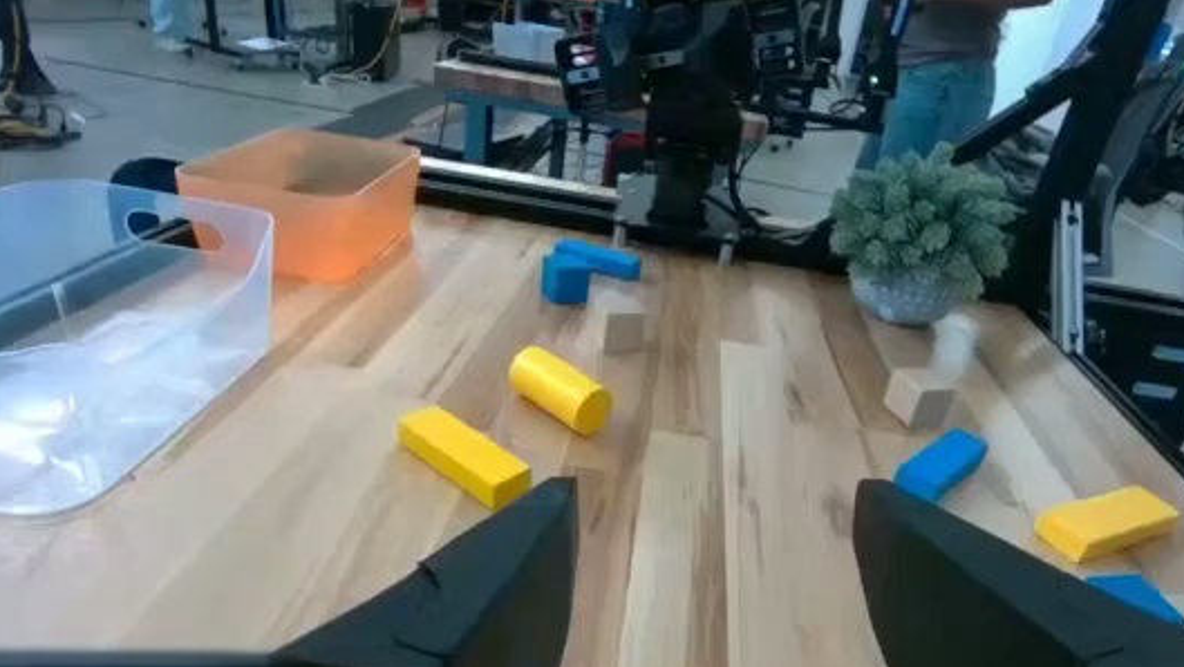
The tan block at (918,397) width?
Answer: About 4.1 cm.
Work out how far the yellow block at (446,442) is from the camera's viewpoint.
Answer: About 36.6 cm.
